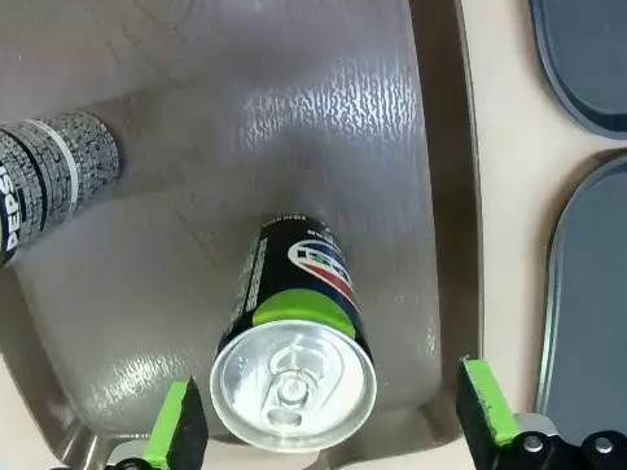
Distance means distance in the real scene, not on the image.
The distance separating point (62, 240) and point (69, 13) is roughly 0.127 m.
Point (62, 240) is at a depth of 0.243 m.
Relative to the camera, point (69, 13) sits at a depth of 0.204 m.
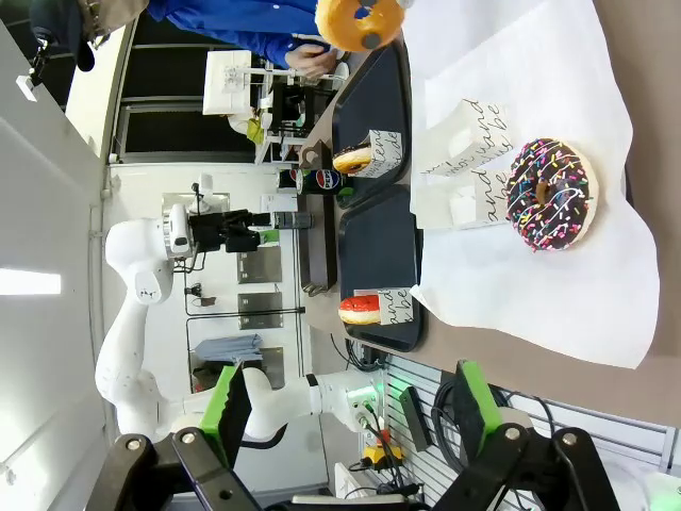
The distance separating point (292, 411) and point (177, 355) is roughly 3.341 m.
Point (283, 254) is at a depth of 4.401 m.
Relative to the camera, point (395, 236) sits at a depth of 0.626 m.
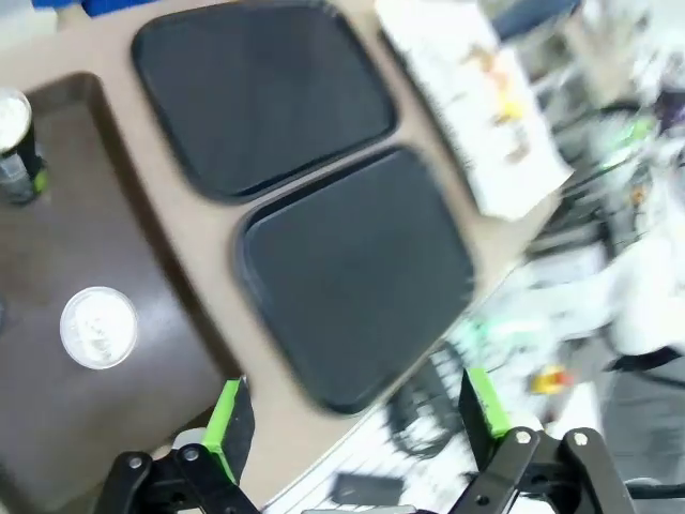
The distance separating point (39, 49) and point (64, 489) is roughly 0.463 m.
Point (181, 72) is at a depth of 0.387 m.
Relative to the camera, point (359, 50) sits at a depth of 0.548 m.
